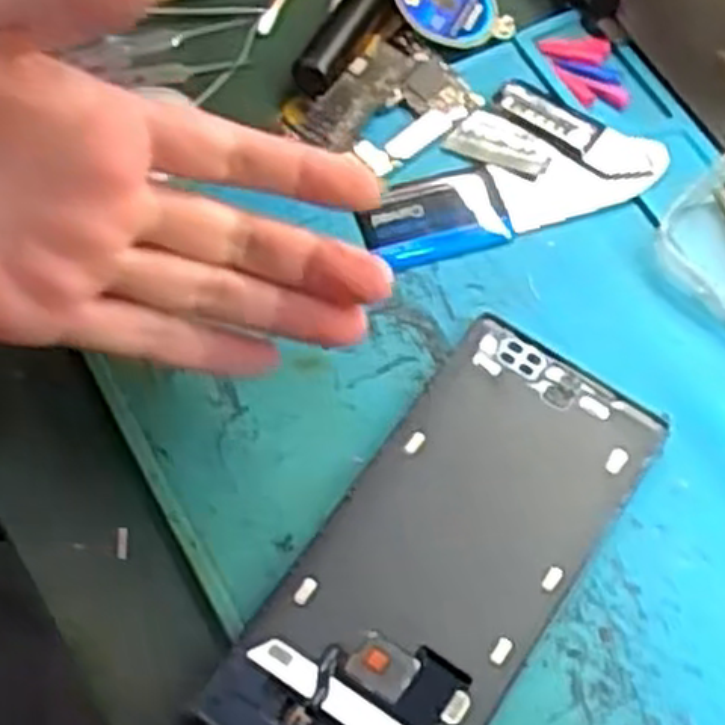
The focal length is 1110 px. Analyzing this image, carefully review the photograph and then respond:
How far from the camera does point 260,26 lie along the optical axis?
0.453 m

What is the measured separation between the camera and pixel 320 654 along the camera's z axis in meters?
0.336

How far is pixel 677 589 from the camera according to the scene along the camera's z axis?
355mm

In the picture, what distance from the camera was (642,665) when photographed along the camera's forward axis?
1.134 ft

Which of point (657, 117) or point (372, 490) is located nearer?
point (372, 490)

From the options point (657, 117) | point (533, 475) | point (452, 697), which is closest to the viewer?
point (452, 697)

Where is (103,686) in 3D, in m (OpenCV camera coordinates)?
(-0.076, 0.095, 0.333)

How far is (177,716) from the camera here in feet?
1.079

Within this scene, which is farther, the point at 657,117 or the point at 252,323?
the point at 657,117

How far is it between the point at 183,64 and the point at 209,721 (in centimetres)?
24.3

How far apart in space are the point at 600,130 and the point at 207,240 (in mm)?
176

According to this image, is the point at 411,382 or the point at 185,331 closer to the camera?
the point at 185,331

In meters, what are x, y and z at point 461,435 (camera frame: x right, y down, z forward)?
(0.033, 0.025, 0.371)

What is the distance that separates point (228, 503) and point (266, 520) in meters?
0.013

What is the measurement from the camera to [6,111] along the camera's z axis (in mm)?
301

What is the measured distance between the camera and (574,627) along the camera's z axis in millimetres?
349

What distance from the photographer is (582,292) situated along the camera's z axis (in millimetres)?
395

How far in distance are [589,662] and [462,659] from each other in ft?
0.138

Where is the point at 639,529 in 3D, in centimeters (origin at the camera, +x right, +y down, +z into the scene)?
(9.1, 5.5, 36.2)

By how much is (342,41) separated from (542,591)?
231mm

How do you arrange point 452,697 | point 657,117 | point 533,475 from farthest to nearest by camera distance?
point 657,117 → point 533,475 → point 452,697

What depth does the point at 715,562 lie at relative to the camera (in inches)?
14.17

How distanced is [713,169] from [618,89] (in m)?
0.054
